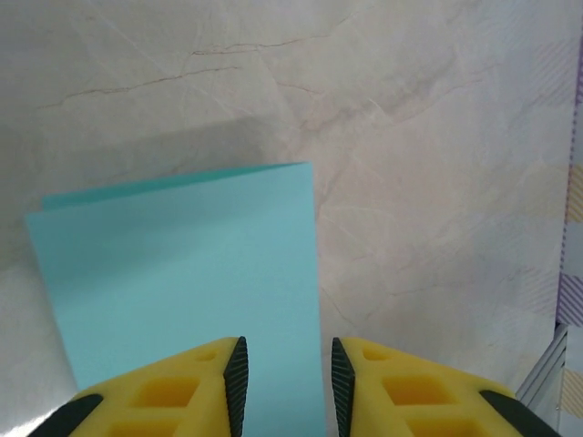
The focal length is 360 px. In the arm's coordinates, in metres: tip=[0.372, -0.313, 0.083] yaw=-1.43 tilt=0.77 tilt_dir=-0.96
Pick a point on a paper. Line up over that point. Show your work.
Paper: at (157, 273)
Where the gripper would land: (181, 293)
Gap right in the picture ≈ -0.013 m
Gap up in the picture ≈ 0.013 m
Picture right, in the arm's axes = (cos(yaw), sin(yaw)) = (cos(-1.43), sin(-1.43)) = (0.140, -0.990)
Picture up, in the arm's axes = (-sin(yaw), cos(yaw)) = (0.990, 0.140)
Move = gap right · picture right + gap up · picture up = -0.013 · (0.140, -0.990) + 0.013 · (0.990, 0.140) = (0.011, 0.015) m
Goal = tip + move = (0.372, -0.313) + (0.011, 0.015) = (0.383, -0.298) m
Length of the move = √(0.011² + 0.015²) = 0.019 m
Already lined up (within 0.02 m)? 0.019 < 0.02, so yes
